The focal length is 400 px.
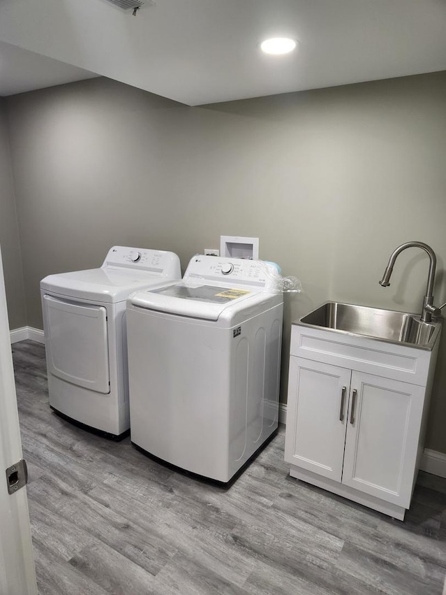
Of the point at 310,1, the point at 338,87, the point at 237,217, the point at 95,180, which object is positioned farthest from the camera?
the point at 95,180

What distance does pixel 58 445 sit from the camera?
8.13ft

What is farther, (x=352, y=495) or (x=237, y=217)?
(x=237, y=217)

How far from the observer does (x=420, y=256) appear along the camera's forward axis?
2124mm

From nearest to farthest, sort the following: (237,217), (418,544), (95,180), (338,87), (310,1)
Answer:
1. (310,1)
2. (418,544)
3. (338,87)
4. (237,217)
5. (95,180)

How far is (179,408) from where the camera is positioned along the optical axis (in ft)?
6.92

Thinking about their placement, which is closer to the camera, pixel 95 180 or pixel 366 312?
pixel 366 312

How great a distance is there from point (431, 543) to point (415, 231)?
4.90ft

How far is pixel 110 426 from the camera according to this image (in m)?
2.47

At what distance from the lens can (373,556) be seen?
67.2 inches

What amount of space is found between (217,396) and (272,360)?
59 centimetres

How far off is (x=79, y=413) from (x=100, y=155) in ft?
6.71

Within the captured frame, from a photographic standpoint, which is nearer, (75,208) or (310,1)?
(310,1)

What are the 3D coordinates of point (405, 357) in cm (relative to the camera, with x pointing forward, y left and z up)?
(176, -81, -27)

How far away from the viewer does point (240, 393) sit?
82.0 inches

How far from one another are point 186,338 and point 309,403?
72cm

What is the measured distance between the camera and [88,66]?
1.94m

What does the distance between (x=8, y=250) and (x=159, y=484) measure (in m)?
2.98

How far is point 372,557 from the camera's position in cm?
170

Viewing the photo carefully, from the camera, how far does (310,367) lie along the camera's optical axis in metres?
2.01

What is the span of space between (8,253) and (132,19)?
320 centimetres

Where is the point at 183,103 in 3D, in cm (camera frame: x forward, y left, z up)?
(266, 27, 129)

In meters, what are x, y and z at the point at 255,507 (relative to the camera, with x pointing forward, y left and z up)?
(1.99, -0.16, -1.05)
